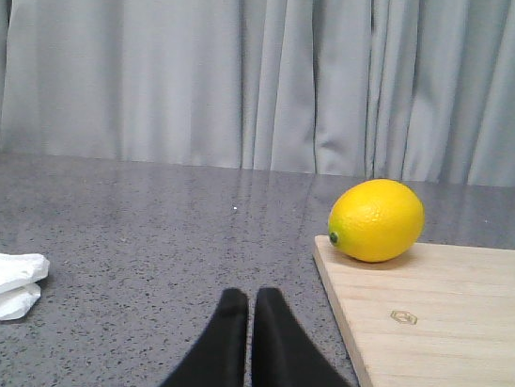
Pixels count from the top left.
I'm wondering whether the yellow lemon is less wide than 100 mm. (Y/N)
Y
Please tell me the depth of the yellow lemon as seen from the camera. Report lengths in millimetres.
360
